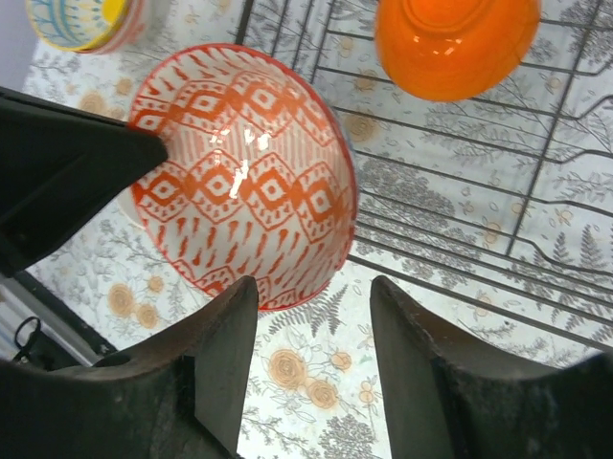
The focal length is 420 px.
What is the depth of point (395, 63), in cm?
30.1
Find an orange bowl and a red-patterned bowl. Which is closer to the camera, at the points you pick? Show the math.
Orange bowl: pixel (450, 47), depth ~ 26.9 cm
Red-patterned bowl: pixel (247, 200), depth ~ 21.9 cm
Depths: 21.9 < 26.9
Closer: red-patterned bowl
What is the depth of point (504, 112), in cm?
32.2
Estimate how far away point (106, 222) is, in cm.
47.5
